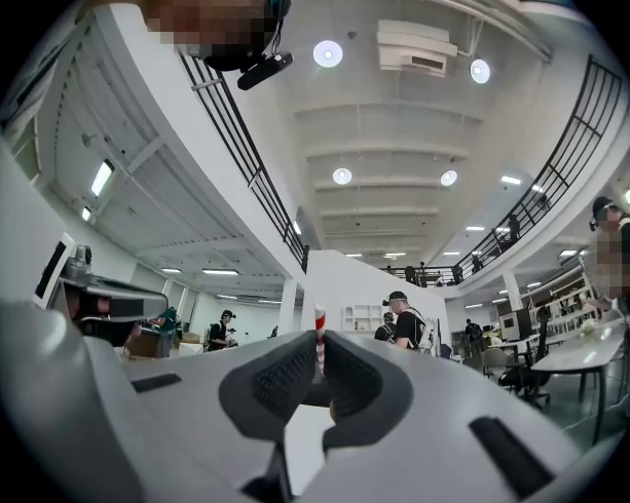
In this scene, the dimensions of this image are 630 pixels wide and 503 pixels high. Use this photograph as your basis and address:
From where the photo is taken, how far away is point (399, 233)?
776.8cm

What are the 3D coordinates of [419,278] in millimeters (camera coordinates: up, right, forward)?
(-1151, 4457, 5774)

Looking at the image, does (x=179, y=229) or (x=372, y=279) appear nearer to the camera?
(x=179, y=229)

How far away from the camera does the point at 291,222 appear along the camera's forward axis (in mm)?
4464

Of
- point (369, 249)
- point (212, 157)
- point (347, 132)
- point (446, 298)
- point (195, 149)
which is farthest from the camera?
point (369, 249)

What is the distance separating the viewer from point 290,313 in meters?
3.457

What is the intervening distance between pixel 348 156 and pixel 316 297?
4806 millimetres

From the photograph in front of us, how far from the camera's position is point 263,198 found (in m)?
2.879

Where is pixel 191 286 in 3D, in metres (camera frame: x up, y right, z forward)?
(-1.682, -5.970, 6.309)

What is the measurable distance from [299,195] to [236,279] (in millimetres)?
3596

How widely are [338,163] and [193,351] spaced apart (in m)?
7.516

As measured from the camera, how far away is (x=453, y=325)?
16.135 ft

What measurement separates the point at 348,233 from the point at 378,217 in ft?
6.209

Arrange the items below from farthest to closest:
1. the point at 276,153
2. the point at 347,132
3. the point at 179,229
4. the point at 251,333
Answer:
1. the point at 251,333
2. the point at 347,132
3. the point at 276,153
4. the point at 179,229

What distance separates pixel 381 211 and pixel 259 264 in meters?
5.680

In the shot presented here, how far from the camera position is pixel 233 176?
69.78 inches

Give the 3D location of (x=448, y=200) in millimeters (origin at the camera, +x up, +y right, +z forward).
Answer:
(2323, 5961, 5455)

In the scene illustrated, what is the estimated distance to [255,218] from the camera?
7.433ft

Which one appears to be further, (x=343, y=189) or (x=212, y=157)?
(x=343, y=189)

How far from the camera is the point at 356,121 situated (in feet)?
12.268

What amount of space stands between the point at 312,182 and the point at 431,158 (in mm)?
4569

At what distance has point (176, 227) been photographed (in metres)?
2.608

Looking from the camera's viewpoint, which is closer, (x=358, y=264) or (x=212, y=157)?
(x=212, y=157)
